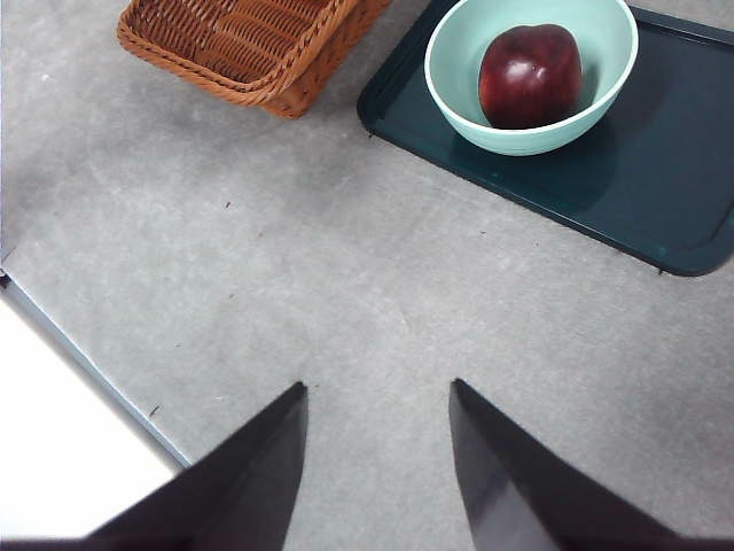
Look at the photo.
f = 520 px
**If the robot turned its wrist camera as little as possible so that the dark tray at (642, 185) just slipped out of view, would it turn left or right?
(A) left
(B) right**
A

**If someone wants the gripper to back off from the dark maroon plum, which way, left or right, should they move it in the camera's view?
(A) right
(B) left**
B

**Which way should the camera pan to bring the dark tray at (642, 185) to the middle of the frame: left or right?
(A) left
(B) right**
B

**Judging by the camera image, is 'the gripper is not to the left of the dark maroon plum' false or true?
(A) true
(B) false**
B

